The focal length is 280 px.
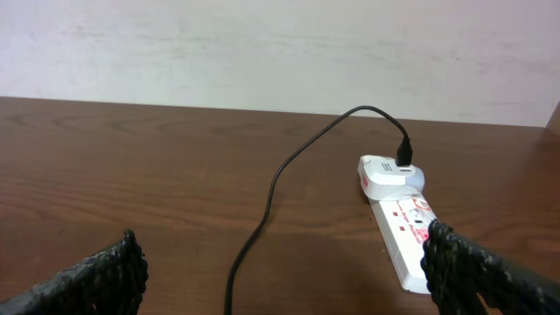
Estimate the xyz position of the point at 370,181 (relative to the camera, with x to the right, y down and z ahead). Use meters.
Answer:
(0.110, 0.030, 0.335)

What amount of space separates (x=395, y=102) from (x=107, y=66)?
23.63 inches

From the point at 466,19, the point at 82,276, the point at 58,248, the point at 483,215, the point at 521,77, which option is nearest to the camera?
the point at 82,276

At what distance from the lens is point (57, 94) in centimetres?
61.0

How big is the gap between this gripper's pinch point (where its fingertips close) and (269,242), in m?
0.222

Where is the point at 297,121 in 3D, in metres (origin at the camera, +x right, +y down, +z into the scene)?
(0.040, -0.072, 0.580)

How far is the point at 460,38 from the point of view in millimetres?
528

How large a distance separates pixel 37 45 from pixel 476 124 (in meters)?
0.920

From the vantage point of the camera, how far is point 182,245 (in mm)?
301

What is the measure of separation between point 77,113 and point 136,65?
154 millimetres

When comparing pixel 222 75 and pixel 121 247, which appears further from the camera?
pixel 222 75

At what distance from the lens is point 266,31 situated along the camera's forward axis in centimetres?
53.2

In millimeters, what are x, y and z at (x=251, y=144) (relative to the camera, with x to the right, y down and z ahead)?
(-45, -20, 491)

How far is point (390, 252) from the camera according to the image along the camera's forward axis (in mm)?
299

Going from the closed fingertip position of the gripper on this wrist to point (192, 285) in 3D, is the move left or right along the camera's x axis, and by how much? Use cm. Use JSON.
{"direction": "left", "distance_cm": 7.8}

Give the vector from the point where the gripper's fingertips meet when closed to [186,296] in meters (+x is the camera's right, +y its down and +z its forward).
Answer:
(-0.081, 0.091, 0.159)

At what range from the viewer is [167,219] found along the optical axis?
332 millimetres

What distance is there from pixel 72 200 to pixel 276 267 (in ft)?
0.891

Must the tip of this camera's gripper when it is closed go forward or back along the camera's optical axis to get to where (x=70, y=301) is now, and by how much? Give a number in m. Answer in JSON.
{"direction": "back", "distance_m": 0.029}

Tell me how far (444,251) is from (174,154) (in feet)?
1.410

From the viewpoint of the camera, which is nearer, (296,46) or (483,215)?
(483,215)

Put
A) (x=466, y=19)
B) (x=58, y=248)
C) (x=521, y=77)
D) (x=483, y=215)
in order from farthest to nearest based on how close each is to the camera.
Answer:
(x=521, y=77)
(x=466, y=19)
(x=483, y=215)
(x=58, y=248)

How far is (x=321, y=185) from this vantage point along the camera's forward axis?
1.313 feet

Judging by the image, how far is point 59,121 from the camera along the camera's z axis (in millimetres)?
535

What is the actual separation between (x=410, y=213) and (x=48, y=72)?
2.372 ft

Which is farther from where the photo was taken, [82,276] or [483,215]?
[483,215]

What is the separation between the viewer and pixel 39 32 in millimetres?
548
